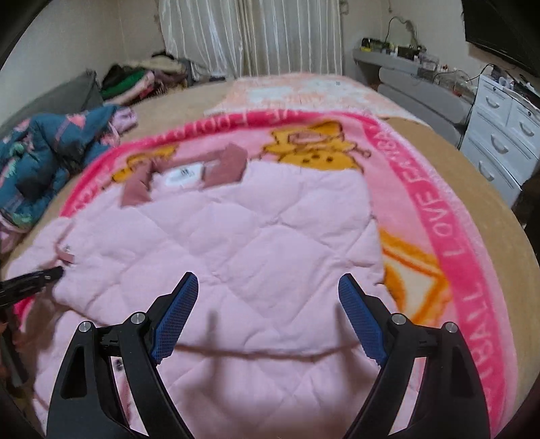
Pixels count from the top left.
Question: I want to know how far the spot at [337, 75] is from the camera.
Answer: Its depth is about 1.158 meters.

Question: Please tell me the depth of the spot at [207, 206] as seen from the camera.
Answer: 0.217 meters from the camera.

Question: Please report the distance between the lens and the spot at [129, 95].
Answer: It's roughly 1.300 meters from the lens.

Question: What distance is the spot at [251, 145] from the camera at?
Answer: It's roughly 0.424 meters from the lens.

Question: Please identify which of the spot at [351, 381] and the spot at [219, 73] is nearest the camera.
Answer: The spot at [351, 381] is closest.

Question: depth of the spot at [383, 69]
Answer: About 1.374 meters.

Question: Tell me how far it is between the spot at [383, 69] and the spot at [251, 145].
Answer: Around 2.000 meters.

